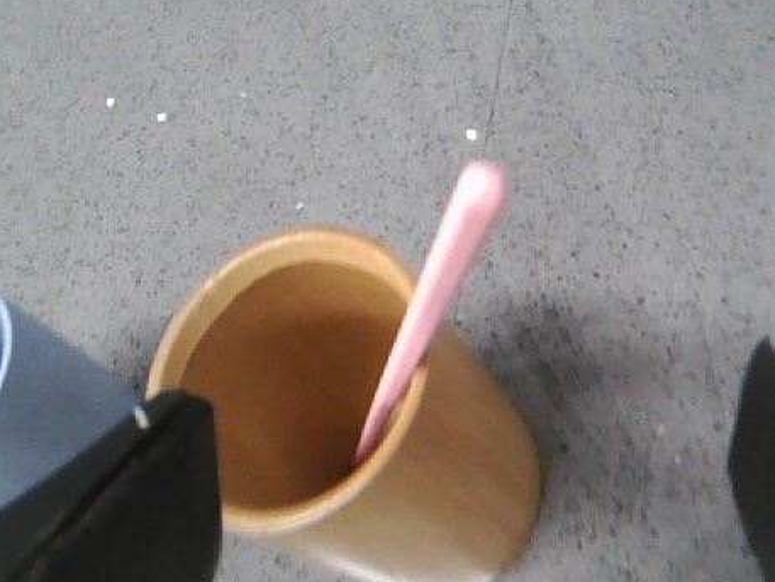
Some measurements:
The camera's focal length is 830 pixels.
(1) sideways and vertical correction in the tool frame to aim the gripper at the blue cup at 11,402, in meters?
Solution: left 0.153, down 0.089
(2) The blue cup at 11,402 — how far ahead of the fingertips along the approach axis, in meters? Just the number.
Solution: 0.145
